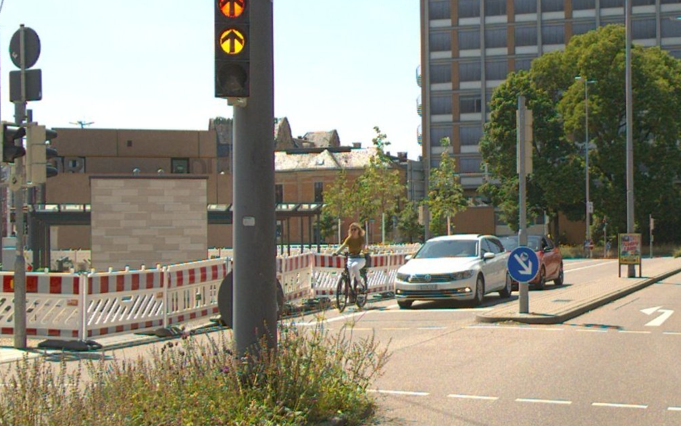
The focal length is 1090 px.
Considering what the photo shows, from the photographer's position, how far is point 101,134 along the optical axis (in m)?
63.6

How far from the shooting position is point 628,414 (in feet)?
30.1

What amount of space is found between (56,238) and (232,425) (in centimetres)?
4512

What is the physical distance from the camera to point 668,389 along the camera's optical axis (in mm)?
10659

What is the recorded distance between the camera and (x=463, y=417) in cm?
912

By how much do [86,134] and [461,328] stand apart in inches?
1933

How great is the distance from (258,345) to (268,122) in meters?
1.67

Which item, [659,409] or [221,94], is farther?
[659,409]

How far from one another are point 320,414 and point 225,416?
1.63 meters

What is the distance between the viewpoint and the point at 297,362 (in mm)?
8480

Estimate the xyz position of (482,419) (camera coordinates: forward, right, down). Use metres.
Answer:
(8.98, 1.18, 1.64)

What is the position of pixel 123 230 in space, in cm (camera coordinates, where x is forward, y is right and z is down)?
(2655, -513, 40)

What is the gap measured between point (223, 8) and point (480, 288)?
15.3 m

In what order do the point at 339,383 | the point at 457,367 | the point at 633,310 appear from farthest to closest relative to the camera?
1. the point at 633,310
2. the point at 457,367
3. the point at 339,383

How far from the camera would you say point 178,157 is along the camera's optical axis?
6456cm

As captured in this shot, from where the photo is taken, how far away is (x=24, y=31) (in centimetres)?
1687

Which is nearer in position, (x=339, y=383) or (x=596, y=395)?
(x=339, y=383)

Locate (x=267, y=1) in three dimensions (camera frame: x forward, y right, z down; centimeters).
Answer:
(870, -56, -159)

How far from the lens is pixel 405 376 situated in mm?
11764

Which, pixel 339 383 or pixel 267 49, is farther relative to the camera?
pixel 339 383

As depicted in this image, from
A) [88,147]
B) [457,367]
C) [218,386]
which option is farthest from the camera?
[88,147]

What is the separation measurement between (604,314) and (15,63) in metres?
11.0

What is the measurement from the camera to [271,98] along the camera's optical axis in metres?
8.63
